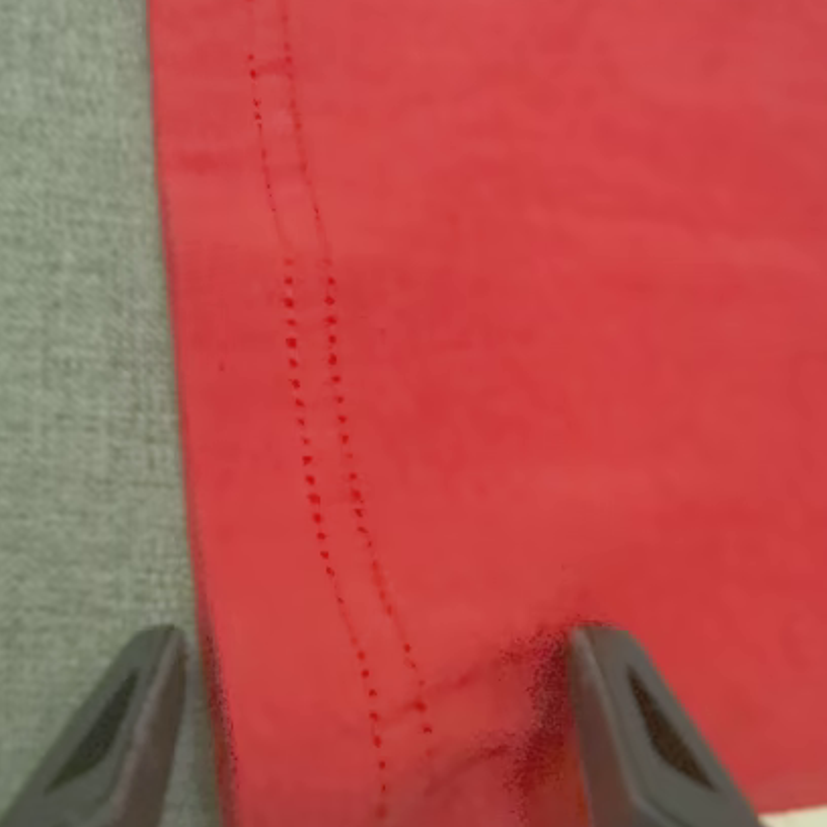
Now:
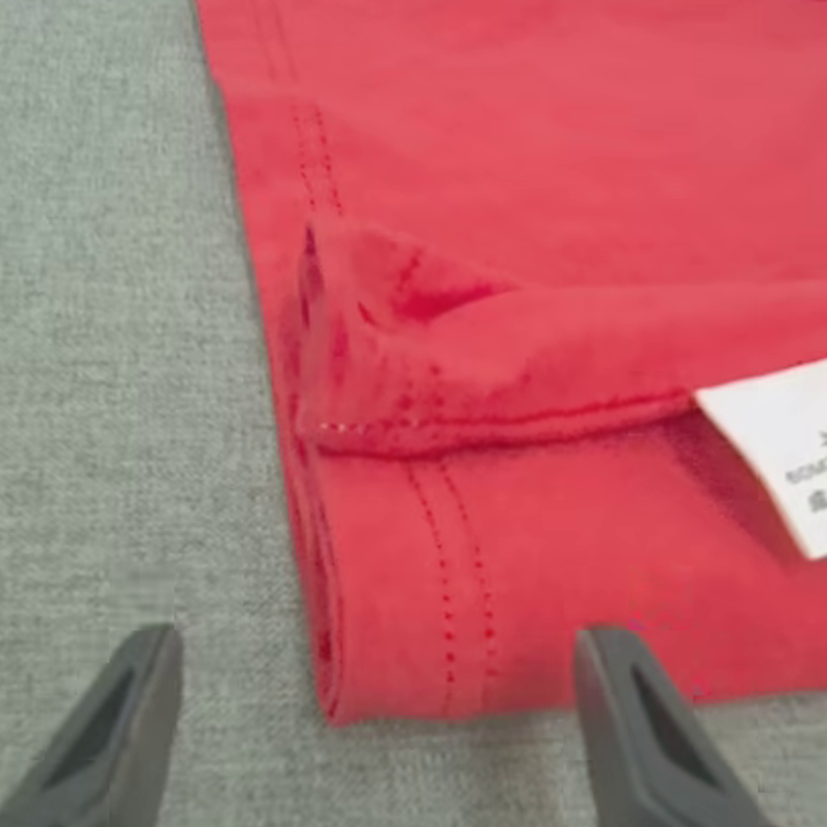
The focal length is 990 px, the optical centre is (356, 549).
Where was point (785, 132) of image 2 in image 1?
out of view
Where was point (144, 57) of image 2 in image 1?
out of view
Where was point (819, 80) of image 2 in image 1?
out of view
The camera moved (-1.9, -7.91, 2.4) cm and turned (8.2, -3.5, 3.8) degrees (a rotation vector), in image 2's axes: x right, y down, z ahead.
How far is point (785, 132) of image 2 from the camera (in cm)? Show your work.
In image 1: out of view, so can't triangulate
Estimated depth ≈ 20.8 cm
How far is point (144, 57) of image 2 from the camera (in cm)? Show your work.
In image 1: out of view, so can't triangulate
Estimated depth ≈ 20.0 cm
